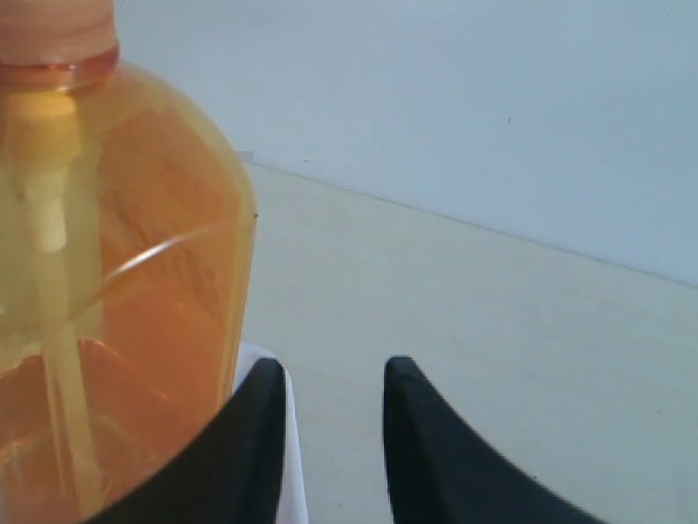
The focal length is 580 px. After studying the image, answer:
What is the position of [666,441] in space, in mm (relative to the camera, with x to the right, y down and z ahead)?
(195, 110, 364)

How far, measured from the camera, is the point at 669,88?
0.41m

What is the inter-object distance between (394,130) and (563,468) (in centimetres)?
27.8

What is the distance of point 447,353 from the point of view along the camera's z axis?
0.39m

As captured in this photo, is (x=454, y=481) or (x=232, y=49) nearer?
(x=454, y=481)

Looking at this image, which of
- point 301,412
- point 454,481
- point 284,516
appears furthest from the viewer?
point 301,412

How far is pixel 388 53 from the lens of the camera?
434 mm

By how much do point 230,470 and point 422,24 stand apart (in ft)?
1.31

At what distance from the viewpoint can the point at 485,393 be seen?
0.36 metres

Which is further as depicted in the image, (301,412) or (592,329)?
(592,329)

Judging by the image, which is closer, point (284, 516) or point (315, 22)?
point (284, 516)

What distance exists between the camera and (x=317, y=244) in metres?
0.45

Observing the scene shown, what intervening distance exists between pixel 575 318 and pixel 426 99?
0.20m

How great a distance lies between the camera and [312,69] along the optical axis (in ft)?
1.49

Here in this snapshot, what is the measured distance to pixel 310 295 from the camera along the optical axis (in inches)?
15.81

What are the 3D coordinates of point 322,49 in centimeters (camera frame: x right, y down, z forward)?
(-2.0, -16.4, 44.2)

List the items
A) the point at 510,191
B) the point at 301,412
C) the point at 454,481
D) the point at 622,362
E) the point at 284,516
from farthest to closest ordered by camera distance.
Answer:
the point at 510,191 > the point at 622,362 > the point at 301,412 > the point at 284,516 > the point at 454,481

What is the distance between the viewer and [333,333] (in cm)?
37.7

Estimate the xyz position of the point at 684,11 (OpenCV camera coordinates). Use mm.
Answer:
(220, -164, 379)

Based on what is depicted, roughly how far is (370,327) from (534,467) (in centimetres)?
12.8

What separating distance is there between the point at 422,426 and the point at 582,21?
38.9 cm

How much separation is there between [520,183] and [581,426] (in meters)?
0.21

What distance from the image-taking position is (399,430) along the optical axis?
0.10m
